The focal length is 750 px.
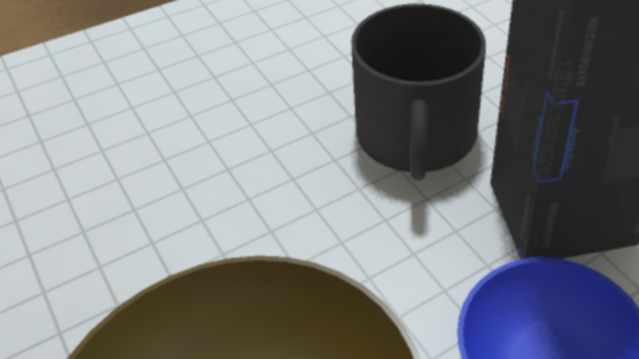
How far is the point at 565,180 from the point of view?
0.392 m

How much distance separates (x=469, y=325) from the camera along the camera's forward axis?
39.5 cm

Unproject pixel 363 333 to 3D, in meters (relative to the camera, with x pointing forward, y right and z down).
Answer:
(0.388, 0.023, 0.078)

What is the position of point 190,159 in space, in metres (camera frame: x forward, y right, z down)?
(0.529, -0.087, -0.014)

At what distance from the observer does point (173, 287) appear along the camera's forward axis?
0.401 m

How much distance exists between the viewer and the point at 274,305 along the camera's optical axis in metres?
0.409

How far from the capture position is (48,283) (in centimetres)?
46.7

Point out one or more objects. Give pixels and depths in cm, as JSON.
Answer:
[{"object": "box", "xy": [600, 68], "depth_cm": 33.7}, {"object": "bowl", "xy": [555, 346], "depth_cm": 40.3}, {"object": "mug", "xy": [393, 102], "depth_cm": 46.4}]

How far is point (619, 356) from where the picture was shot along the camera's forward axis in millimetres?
386

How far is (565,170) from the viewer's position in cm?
38.6

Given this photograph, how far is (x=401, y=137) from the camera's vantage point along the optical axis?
0.483 m
